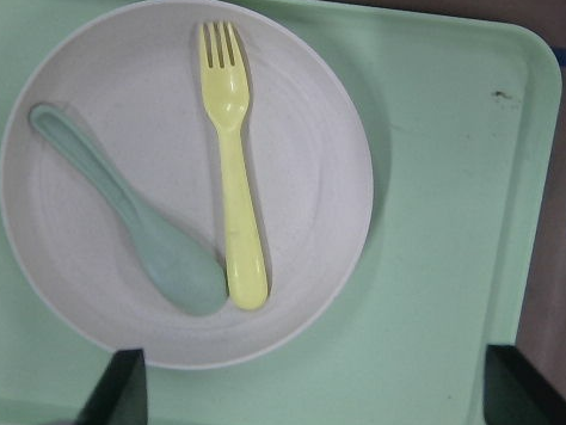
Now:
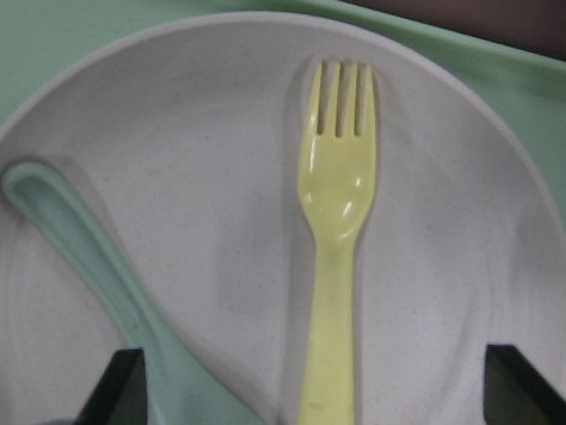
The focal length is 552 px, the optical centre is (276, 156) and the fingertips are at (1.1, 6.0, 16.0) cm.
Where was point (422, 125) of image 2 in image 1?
[270, 54]
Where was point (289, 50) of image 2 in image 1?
[184, 19]
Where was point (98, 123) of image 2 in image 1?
[80, 78]
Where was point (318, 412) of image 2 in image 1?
[235, 237]
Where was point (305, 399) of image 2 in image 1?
[227, 231]
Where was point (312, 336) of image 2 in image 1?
[225, 190]
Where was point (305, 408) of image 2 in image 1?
[228, 237]
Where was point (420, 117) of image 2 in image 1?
[268, 48]
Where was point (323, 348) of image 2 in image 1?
[232, 197]
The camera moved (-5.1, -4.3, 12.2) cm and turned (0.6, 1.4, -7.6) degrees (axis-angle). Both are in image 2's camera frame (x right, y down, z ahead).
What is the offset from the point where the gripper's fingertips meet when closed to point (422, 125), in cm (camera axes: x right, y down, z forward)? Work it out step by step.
Match in image 1: (270, 54)
Lens distortion: small
Corrected for the turn = (270, 54) rotated by (-0.6, -1.4, 7.6) degrees = (270, 59)
Parallax in x = 270 − 422 = -152 px
Pixels from centre = 270 − 276 = -6 px
Depth = (focal length × move right − pixels from centre × move ahead) ÷ parallax = (552 × (-5.1) − (-6) × 12.2) ÷ (-152) = (-2815.2 − (-73.2)) ÷ (-152) = -2742 ÷ (-152) = 18.0 cm
Right of the camera = (x − centre x) × depth ÷ focal length = (422 − 276) × 18.0 ÷ 552 = 4.8 cm
Down from the camera = (y − centre y) × depth ÷ focal length = (125 − 156) × 18.0 ÷ 552 = -1.0 cm
Offset = (right, down, depth) − fingertips = (4.8, -1.0, 18.0) − (1.1, 6.0, 16.0) = (3.7, -7.0, 2.0) cm
Would closing now pinch that exact spot? no
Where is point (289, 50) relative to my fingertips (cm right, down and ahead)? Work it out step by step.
Match in image 1: (184, 19)
Lens distortion: small
Corrected for the turn = (184, 19) rotated by (-0.6, -1.4, 7.6) degrees = (189, 13)
Parallax in x = 189 − 289 = -100 px
Pixels from centre = 189 − 276 = -87 px
Depth = (focal length × move right − pixels from centre × move ahead) ÷ parallax = (552 × (-5.1) − (-87) × 12.2) ÷ (-100) = (-2815.2 − (-1061.4)) ÷ (-100) = -1753.8 ÷ (-100) = 17.5 cm
Right of the camera = (x − centre x) × depth ÷ focal length = (289 − 276) × 17.5 ÷ 552 = 0.4 cm
Down from the camera = (y − centre y) × depth ÷ focal length = (50 − 156) × 17.5 ÷ 552 = -3.4 cm
Offset = (right, down, depth) − fingertips = (0.4, -3.4, 17.5) − (1.1, 6.0, 16.0) = (-0.7, -9.4, 1.5) cm
Would closing now pinch that exact spot? no
